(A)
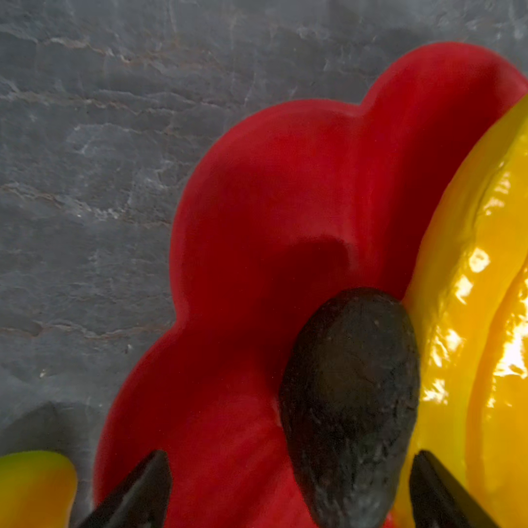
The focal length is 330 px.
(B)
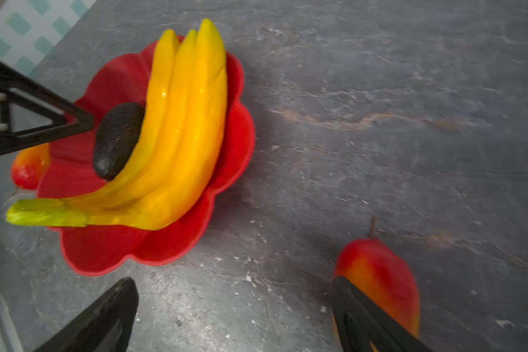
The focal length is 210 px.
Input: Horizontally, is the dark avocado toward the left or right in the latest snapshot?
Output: Left
